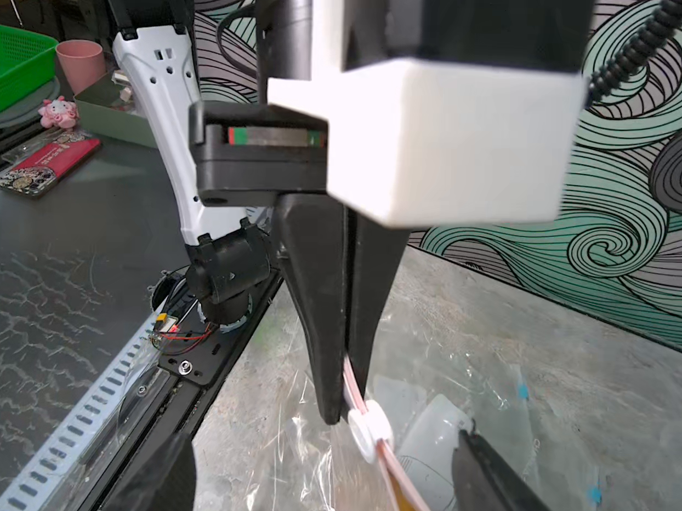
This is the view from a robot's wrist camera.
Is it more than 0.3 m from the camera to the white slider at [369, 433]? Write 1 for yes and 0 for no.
0

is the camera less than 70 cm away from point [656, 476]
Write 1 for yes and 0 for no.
1

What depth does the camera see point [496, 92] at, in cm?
4.8 cm

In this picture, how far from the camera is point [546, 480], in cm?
46.1 cm

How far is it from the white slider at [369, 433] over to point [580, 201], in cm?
61.3 cm

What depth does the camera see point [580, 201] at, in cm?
59.3 cm

